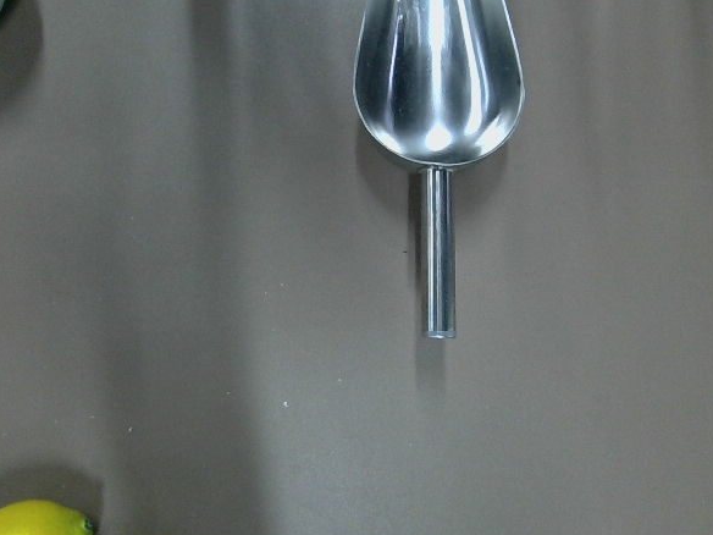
please estimate depth for pixel (54, 219)
(a) 22.2 centimeters
(b) 54.2 centimeters
(c) 34.7 centimeters
-> (c) 34.7 centimeters
Any idea how far pixel (629, 78) is from pixel (622, 183)?
(a) 14.7 centimeters
(b) 6.8 centimeters
-> (b) 6.8 centimeters
Could you tell me how far apart pixel (11, 247) and pixel (539, 349) really are?
(a) 33.6 centimeters
(b) 19.9 centimeters
-> (a) 33.6 centimeters
Estimate how far from the lens pixel (11, 247) is.
(a) 9.6 centimeters
(b) 14.8 centimeters
(c) 34.5 centimeters
(d) 22.6 centimeters
-> (c) 34.5 centimeters
How far does pixel (53, 103) lie from the point of view of this shot?
(a) 34.7 centimeters
(b) 52.0 centimeters
-> (a) 34.7 centimeters
I want to know how far pixel (539, 349) is from the camera.
(a) 36.3 centimeters
(b) 17.6 centimeters
-> (a) 36.3 centimeters
